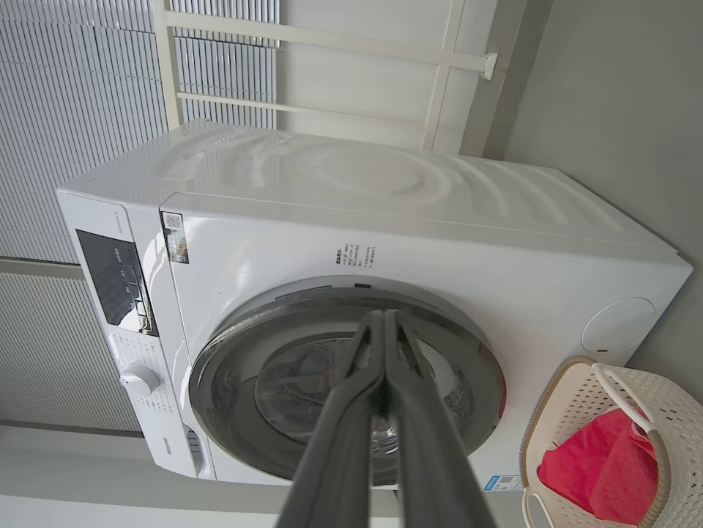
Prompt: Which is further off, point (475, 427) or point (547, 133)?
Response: Point (547, 133).

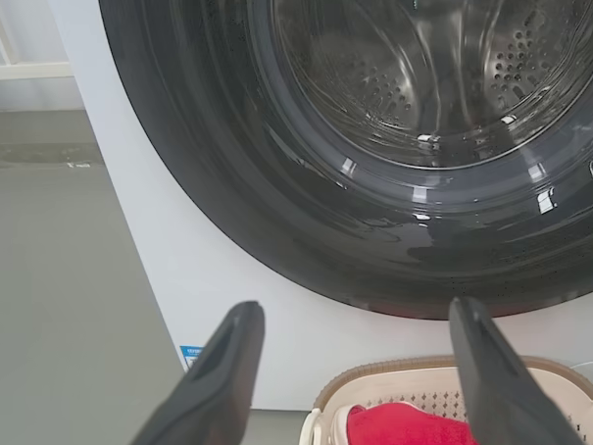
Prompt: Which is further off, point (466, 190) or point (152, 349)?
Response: Point (152, 349).

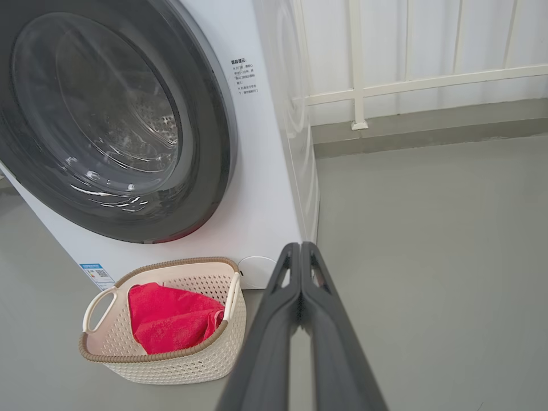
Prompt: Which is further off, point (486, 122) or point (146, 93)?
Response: Point (486, 122).

